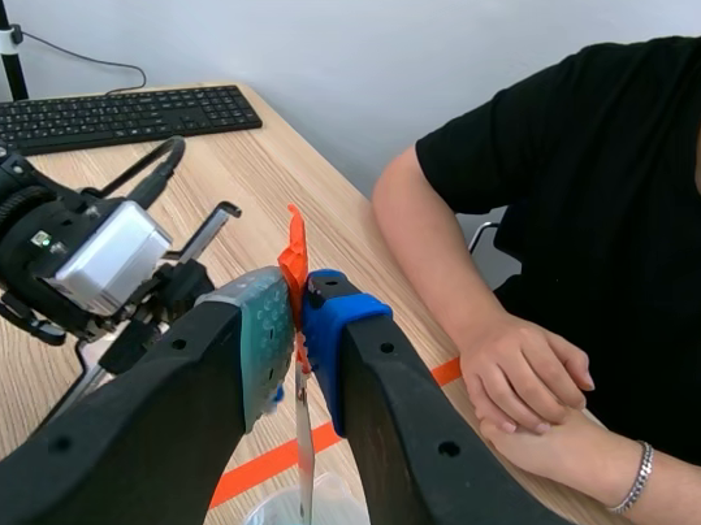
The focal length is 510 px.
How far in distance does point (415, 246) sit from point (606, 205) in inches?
8.00

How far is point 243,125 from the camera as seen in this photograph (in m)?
0.782

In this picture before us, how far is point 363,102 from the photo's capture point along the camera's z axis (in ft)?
2.925

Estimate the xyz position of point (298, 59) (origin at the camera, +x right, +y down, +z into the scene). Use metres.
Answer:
(-0.087, -0.341, 0.859)

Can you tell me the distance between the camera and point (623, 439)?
0.415 meters

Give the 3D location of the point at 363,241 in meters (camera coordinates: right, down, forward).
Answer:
(0.016, -0.026, 0.638)

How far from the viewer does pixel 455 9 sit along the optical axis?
77.6 cm

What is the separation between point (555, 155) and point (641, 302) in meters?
0.180

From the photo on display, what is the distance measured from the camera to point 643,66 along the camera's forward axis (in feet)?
1.640

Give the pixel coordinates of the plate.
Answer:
(303, 447)

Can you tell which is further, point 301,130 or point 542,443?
point 301,130

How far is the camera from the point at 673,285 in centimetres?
50.1

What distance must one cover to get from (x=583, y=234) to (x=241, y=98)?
1.841ft

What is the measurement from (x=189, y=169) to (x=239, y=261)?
0.625ft

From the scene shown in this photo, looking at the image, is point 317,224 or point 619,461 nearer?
point 619,461

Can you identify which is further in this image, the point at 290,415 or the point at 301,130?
the point at 301,130

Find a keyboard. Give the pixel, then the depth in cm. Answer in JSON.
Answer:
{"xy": [92, 116], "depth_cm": 70.9}

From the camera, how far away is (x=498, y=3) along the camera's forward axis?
0.760m

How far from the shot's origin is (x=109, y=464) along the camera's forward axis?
6.3cm
